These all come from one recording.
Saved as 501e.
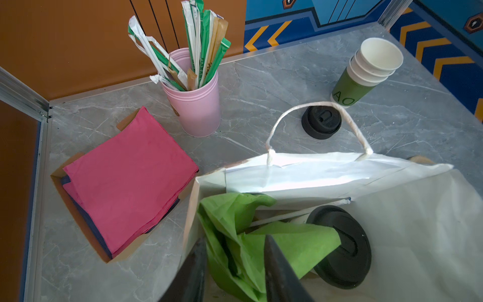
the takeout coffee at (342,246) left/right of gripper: right
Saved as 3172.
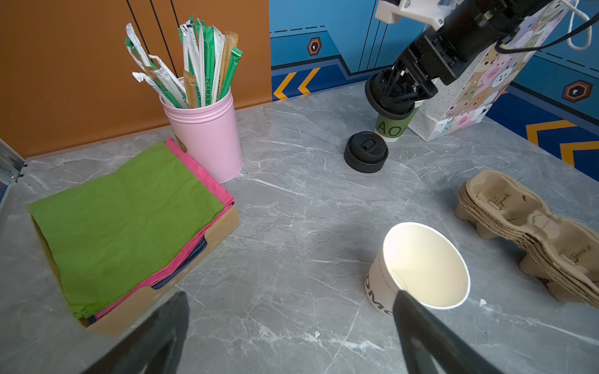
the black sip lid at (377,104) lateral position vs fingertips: right by 14 cm
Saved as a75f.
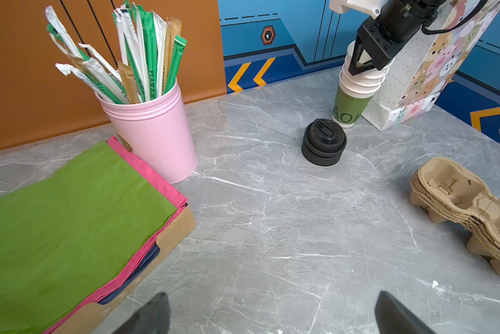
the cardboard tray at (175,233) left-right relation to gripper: left
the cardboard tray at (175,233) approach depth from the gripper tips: 18 cm
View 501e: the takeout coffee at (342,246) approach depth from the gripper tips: 7 cm
